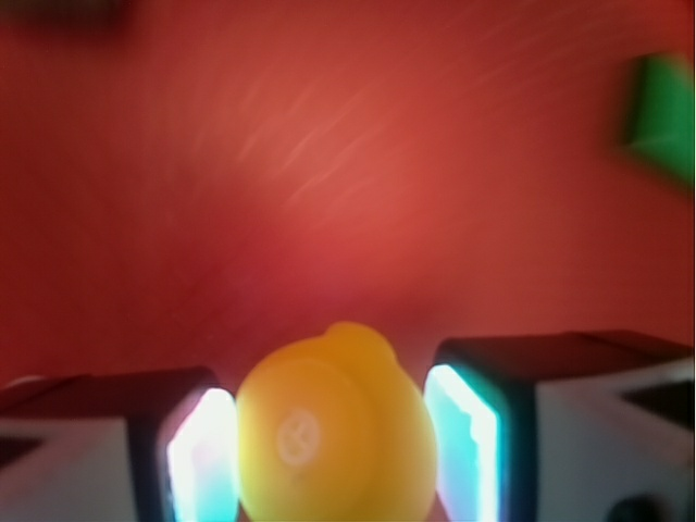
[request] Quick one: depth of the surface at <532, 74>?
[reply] 9.6 centimetres
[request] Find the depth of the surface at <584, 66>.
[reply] 9.8 centimetres
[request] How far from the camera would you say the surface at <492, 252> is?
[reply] 10.5 centimetres
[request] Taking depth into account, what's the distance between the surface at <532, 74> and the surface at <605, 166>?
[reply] 3.7 centimetres
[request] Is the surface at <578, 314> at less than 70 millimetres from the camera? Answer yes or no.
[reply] No
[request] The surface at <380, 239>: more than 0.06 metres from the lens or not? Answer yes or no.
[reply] Yes
